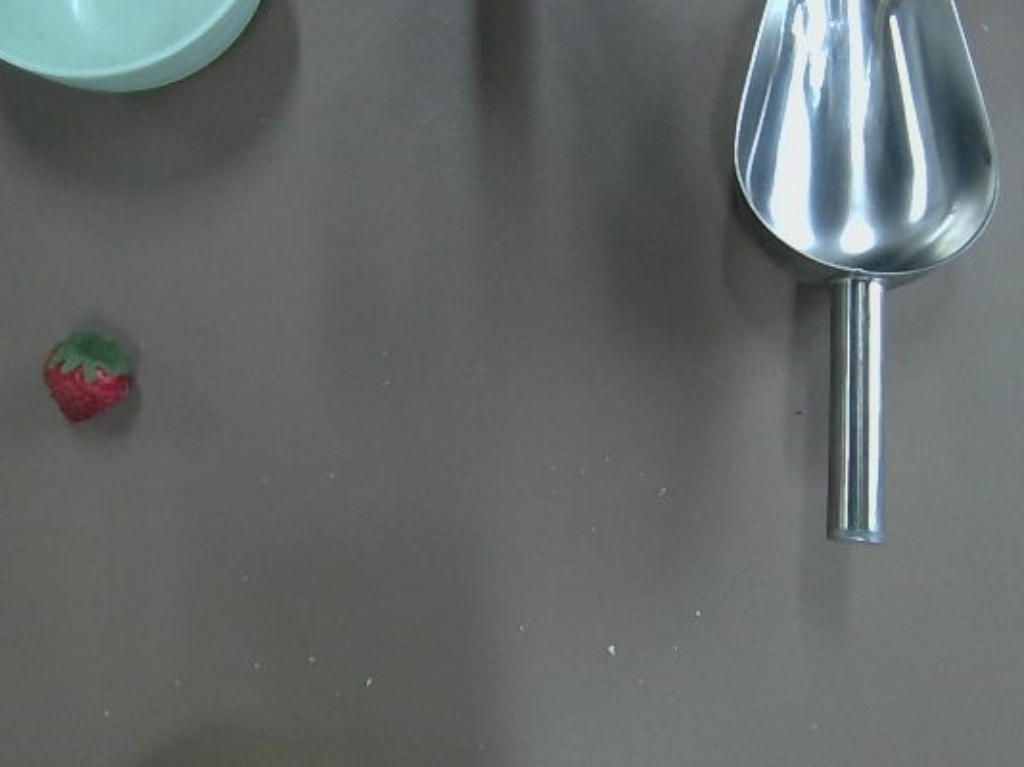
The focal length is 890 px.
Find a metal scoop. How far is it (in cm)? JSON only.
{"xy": [867, 165], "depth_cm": 34.8}
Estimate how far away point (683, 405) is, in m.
0.360
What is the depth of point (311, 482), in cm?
36.3
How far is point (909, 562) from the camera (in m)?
0.349
